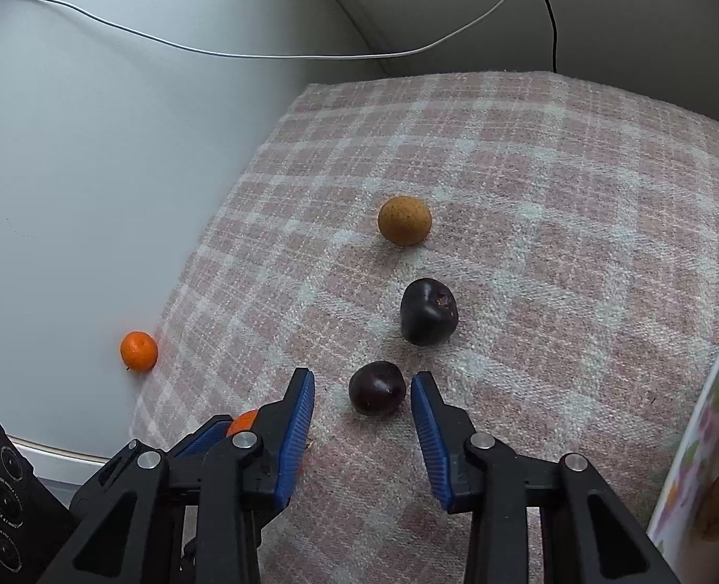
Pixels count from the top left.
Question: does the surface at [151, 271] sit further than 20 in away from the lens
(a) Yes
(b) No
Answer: (b) No

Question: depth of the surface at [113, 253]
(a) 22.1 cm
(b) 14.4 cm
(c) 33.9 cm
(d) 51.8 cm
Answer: (a) 22.1 cm

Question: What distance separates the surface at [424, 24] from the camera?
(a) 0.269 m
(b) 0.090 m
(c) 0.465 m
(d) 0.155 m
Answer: (a) 0.269 m

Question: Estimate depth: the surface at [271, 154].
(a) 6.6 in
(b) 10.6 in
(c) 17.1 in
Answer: (b) 10.6 in

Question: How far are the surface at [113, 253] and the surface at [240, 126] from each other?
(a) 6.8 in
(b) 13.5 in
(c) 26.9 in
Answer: (a) 6.8 in

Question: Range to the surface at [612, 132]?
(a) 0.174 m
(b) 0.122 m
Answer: (b) 0.122 m

